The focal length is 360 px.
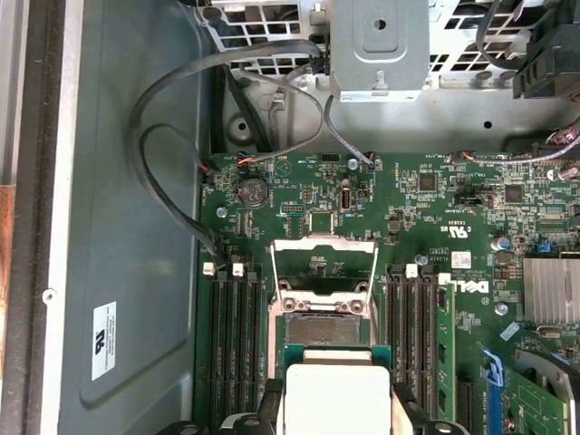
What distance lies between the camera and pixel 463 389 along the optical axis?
238 millimetres

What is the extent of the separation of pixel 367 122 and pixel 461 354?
0.178 m

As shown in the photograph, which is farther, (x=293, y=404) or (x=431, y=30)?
(x=431, y=30)

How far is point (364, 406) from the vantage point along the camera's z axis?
5.59 inches

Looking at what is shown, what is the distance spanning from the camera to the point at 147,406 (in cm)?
19.3

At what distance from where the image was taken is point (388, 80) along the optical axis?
17.7 cm

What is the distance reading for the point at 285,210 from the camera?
260 millimetres

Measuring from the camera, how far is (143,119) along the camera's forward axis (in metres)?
0.180

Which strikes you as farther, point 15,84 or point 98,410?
point 15,84

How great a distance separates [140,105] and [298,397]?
14.8 cm

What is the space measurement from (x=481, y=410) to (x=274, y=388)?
0.173 m

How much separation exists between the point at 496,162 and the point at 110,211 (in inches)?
9.49

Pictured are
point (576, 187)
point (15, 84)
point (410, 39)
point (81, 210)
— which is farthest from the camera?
point (15, 84)

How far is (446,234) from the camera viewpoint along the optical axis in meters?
0.248

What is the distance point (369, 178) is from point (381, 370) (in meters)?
0.146

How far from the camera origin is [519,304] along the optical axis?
9.48 inches

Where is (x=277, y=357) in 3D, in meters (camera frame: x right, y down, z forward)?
(-0.009, 0.094, 0.248)

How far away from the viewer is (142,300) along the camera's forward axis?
188mm

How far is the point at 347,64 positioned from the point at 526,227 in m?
0.169

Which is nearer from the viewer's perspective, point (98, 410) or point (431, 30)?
point (98, 410)

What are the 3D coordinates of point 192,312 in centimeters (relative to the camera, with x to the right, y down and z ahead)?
(-7.0, 6.5, 25.7)

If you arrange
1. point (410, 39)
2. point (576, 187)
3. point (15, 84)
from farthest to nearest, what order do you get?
point (15, 84)
point (576, 187)
point (410, 39)

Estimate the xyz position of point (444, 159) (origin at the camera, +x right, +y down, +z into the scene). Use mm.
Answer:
(108, -44, 252)
